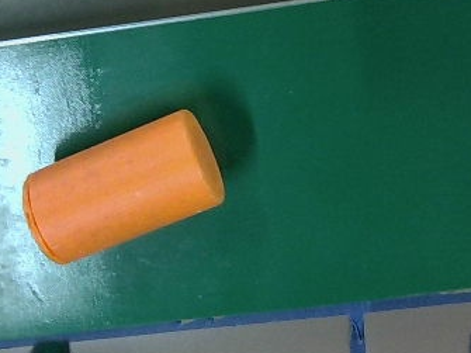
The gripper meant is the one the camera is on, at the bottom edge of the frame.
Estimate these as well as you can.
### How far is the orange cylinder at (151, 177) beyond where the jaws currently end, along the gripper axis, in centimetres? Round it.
13 cm

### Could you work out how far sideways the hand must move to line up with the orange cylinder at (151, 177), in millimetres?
Left by 42 mm

